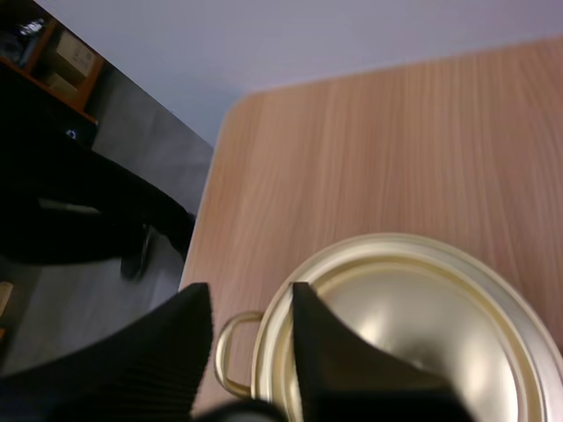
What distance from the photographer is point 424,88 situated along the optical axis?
0.34m

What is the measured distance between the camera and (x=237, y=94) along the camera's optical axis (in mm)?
458

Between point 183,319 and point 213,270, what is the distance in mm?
273

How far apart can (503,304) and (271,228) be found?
21.4 centimetres

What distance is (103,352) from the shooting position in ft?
0.23

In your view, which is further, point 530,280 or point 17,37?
point 17,37

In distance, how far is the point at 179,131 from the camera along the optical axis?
5.561 feet

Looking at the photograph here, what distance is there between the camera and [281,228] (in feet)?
1.13

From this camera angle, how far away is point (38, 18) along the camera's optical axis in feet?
6.27

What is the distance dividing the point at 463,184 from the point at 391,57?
0.16 meters

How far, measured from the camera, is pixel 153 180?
163.4 cm

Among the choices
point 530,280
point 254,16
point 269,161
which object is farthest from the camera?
point 269,161

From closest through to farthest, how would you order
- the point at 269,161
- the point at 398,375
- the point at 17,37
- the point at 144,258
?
the point at 398,375 → the point at 269,161 → the point at 144,258 → the point at 17,37

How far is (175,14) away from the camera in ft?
1.13

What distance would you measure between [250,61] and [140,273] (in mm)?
1250

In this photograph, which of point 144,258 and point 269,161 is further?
point 144,258

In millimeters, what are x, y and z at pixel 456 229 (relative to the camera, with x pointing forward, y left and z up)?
(273, -136, -15)

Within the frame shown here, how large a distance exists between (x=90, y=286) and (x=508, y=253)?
171.5cm

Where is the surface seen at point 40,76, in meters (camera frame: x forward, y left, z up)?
(1.850, 1.354, 0.730)

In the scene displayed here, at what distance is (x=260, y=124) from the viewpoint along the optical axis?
410mm

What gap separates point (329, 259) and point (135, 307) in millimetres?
1360

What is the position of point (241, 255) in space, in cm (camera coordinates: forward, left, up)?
(35.1, 4.7, -4.6)

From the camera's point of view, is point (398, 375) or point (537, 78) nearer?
point (398, 375)
